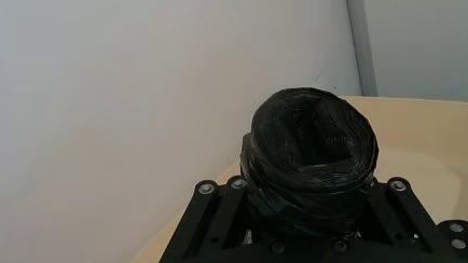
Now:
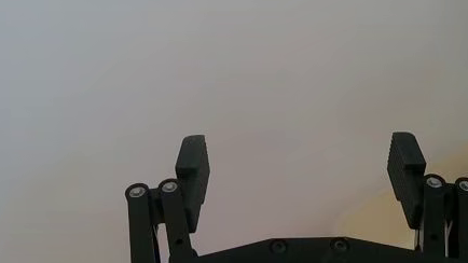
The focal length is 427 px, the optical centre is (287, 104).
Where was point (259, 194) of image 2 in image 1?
[17, 252]
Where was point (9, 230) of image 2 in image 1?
out of view
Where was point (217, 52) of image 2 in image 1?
out of view
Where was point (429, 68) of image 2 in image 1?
[217, 53]
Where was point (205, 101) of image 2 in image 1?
out of view
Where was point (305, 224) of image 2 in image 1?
out of view
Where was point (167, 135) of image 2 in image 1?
out of view
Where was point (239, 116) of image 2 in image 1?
out of view
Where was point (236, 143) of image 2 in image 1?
out of view
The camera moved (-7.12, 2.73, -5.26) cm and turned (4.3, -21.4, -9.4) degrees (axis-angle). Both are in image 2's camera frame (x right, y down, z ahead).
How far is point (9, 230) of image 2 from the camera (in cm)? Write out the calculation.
In image 1: out of view, so can't triangulate
Depth ≈ 31.8 cm
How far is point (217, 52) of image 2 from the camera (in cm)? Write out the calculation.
In image 1: out of view, so can't triangulate
Depth ≈ 38.3 cm
